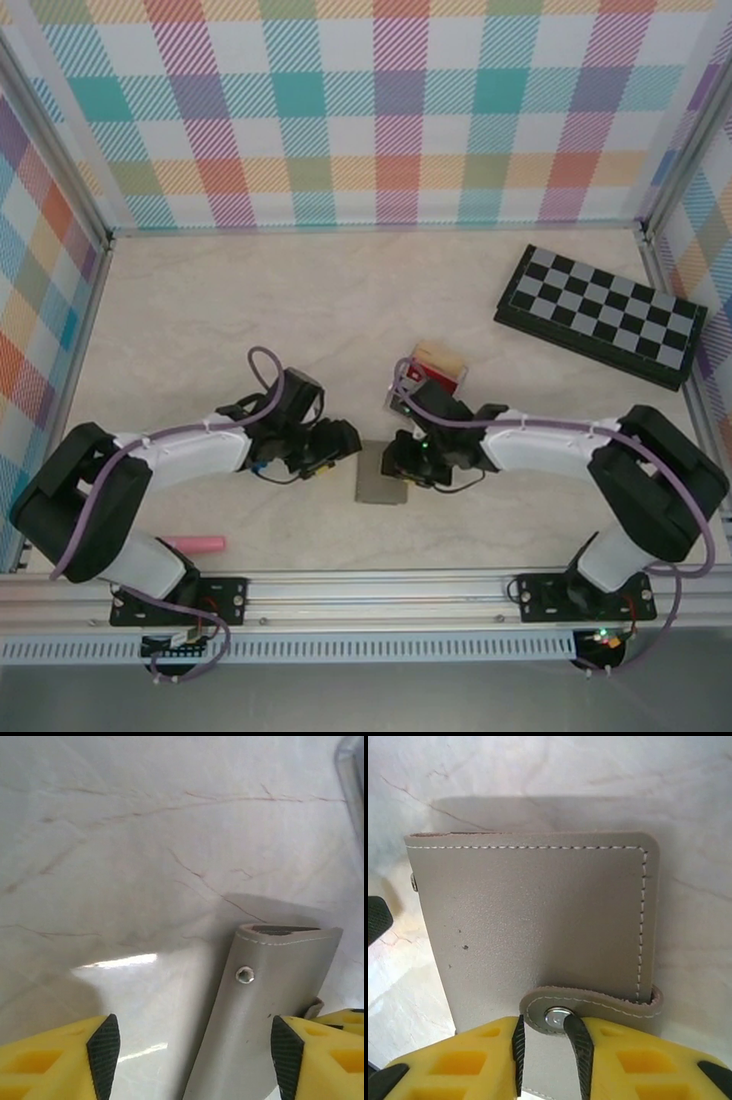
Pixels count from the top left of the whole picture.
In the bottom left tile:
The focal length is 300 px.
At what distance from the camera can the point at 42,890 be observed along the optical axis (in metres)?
0.075

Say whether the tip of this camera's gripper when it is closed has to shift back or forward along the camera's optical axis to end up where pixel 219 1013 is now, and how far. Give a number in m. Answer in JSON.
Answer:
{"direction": "forward", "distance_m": 0.021}

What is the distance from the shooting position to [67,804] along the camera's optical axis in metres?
0.072

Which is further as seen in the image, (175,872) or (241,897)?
(241,897)

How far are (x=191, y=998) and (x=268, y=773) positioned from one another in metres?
0.089

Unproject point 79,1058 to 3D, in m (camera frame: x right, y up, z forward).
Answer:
(-0.022, -0.030, 0.065)

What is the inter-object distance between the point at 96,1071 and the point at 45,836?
59 mm

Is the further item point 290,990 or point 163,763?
point 290,990

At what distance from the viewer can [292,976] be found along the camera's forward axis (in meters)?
0.126

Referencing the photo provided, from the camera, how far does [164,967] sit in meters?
0.106

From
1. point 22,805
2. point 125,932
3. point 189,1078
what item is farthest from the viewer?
point 189,1078

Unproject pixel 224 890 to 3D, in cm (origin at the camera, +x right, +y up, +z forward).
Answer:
(1.6, 1.0, 11.0)

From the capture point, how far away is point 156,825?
3.39 inches

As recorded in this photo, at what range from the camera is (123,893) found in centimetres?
8.8

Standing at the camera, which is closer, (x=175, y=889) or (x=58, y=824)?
(x=58, y=824)

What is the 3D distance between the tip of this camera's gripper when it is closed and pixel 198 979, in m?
0.028

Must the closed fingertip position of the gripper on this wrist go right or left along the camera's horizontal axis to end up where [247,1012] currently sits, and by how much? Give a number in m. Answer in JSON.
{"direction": "right", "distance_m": 0.021}

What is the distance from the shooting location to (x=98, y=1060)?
7.6 cm

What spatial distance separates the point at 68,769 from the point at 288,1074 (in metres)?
0.094

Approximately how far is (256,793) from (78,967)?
0.269 ft

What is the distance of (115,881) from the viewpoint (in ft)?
0.280

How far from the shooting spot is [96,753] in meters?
0.072

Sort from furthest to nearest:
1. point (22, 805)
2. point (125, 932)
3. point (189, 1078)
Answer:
1. point (189, 1078)
2. point (125, 932)
3. point (22, 805)

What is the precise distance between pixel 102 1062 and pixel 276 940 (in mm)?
69

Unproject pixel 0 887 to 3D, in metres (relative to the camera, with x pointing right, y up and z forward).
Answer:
(-0.042, 0.007, 0.070)

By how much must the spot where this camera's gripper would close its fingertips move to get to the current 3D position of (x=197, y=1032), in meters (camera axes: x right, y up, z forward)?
(0.003, -0.015, 0.037)

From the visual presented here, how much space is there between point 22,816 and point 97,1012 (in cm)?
6.1
